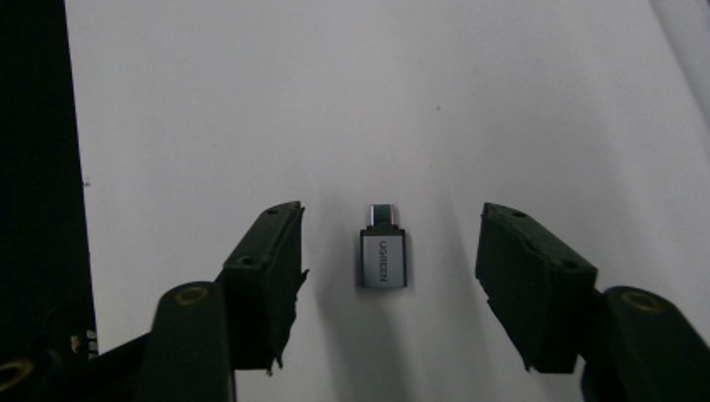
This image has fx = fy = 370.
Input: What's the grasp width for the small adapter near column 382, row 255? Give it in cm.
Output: 1.4 centimeters
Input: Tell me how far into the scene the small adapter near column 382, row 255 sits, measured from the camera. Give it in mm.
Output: 114 millimeters
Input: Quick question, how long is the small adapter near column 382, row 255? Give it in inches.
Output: 1.0 inches
